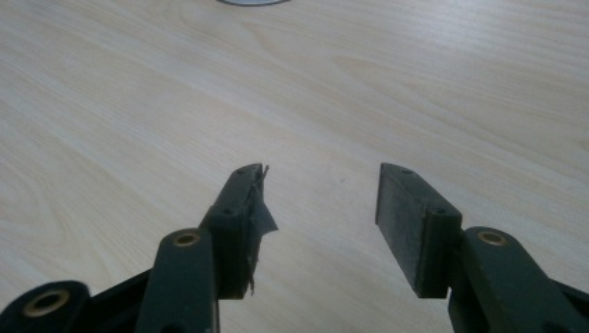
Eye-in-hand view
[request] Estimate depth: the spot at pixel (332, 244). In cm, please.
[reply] 25.1 cm
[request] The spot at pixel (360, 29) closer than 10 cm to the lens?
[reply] no
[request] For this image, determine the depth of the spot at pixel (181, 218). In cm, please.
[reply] 28.1 cm
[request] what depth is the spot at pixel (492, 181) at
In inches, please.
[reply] 9.7 in
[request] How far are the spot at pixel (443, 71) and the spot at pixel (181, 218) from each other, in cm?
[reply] 29.0 cm
